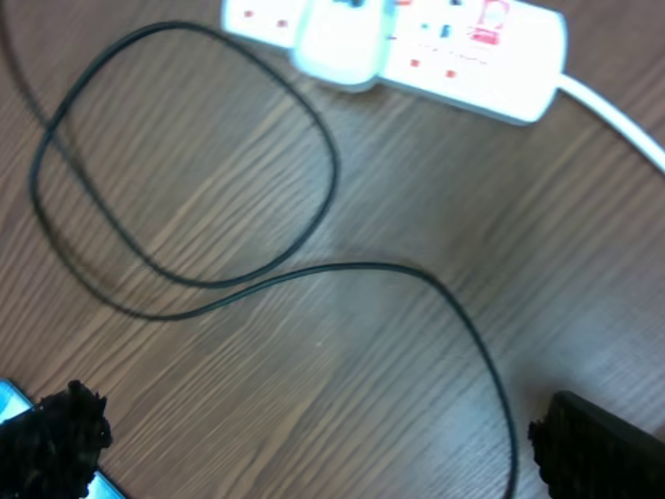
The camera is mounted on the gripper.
Verify: the spot at (514, 366) has smaller depth from the camera than the spot at (560, 53).
A) No
B) Yes
A) No
how far past the spot at (625, 125) is the spot at (25, 124), depth-wise
A) 1.2 inches
B) 4.6 inches
C) 2.4 inches
D) 0.6 inches
C) 2.4 inches
Depth estimate for the spot at (409, 107), please.
A) 5.7 inches
B) 11.8 inches
B) 11.8 inches
In this picture, how far from the camera is the spot at (538, 216)?
A) 3.7 inches
B) 11.8 inches
C) 6.6 inches
B) 11.8 inches
Estimate depth: the spot at (105, 209).
A) 13.1 inches
B) 6.8 inches
C) 25.3 inches
D) 48.7 inches
A) 13.1 inches
What is the true 3D distance from the spot at (625, 125) to the spot at (560, 53)?
A) 4.9 inches
B) 2.4 inches
B) 2.4 inches
What's the length of the vector from the spot at (409, 107) to the spot at (514, 366)?
A) 13.9 inches
B) 7.6 inches
B) 7.6 inches
